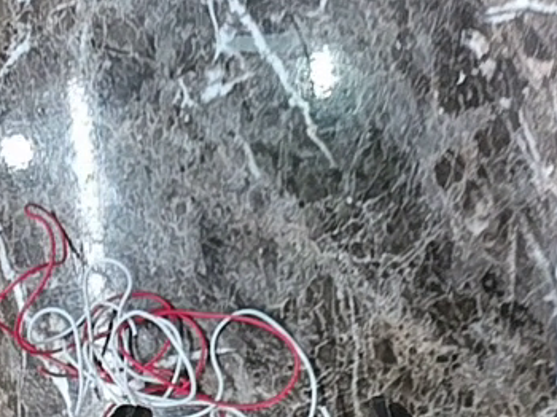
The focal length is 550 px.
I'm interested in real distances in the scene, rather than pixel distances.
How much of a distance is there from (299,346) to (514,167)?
12.9 cm

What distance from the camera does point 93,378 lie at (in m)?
0.240

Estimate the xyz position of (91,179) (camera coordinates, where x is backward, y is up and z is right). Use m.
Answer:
(-0.260, 0.014, -0.093)

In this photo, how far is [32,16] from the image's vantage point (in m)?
0.285

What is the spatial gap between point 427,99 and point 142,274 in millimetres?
159

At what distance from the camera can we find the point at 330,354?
0.234 m

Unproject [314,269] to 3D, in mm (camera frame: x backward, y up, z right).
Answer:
(-242, -27, 16)

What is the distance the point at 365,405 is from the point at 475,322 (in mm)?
60

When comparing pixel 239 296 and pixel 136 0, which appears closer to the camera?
pixel 239 296

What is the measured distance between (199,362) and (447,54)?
0.190 m

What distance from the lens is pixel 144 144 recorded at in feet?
0.858

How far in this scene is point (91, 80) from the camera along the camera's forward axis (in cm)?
27.1

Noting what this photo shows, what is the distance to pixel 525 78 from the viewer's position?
251 millimetres

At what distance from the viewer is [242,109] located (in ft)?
0.855

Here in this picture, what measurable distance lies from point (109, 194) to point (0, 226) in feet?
0.210

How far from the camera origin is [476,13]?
0.855 ft

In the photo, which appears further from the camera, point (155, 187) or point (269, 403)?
point (155, 187)

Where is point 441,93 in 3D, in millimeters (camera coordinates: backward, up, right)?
(-254, 55, 80)

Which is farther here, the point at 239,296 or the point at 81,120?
the point at 81,120

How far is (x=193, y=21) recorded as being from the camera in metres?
0.273

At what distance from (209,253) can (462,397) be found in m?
0.132
